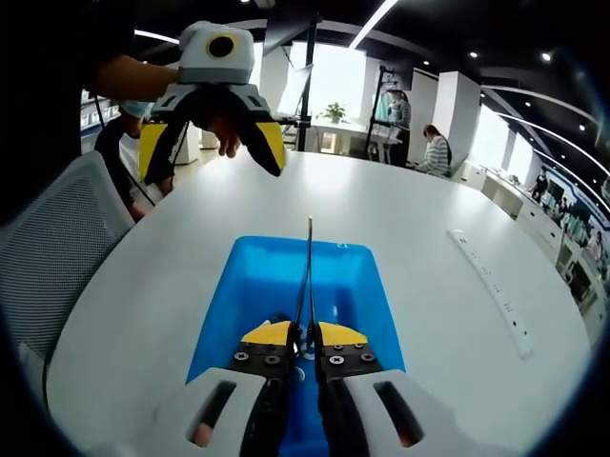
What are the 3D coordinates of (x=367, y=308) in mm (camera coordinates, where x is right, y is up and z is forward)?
(50, -62, 151)

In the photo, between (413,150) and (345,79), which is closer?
(345,79)

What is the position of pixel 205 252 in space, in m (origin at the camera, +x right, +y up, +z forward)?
(-0.123, -0.024, 0.223)

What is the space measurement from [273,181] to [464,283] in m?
0.409

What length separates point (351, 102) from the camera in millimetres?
3201

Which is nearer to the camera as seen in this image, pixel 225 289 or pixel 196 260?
pixel 225 289

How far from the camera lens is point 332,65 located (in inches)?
111.69

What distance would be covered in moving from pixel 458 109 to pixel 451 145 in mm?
775

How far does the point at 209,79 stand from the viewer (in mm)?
133

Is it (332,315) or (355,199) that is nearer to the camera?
(332,315)

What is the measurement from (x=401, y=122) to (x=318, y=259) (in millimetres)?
1978

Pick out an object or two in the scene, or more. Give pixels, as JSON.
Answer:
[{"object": "tweezers", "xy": [309, 262]}]

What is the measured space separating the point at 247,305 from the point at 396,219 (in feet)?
0.954

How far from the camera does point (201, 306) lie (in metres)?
0.164

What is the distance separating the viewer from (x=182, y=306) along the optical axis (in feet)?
0.521

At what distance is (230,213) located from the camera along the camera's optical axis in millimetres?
300

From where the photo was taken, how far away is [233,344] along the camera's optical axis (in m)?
0.134

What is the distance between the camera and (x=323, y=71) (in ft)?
9.557
